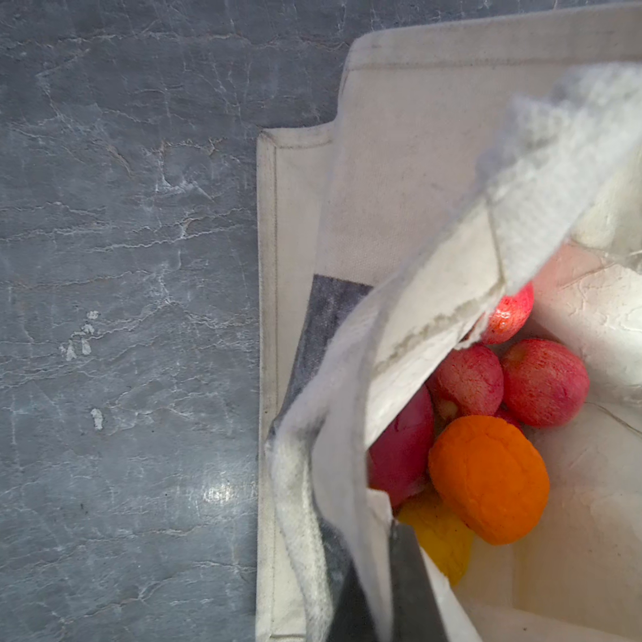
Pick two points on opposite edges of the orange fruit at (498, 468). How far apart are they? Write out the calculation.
True size ≈ 5.9 cm
Edge pixels: (454, 514), (527, 439)
Size in the image = sqrt((527 - 454)^2 + (514 - 439)^2) = 105 px
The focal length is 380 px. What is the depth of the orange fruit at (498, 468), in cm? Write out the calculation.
Depth = focal length * true size / size in the image = 380 * 5.9 / 105 = 21.4 cm
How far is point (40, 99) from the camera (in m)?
0.243
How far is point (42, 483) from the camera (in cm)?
26.7
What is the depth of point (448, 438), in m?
0.231
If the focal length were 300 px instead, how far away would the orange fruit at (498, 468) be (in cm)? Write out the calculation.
Depth = focal length * true size / size in the image = 300 * 5.9 / 105 = 16.9 cm
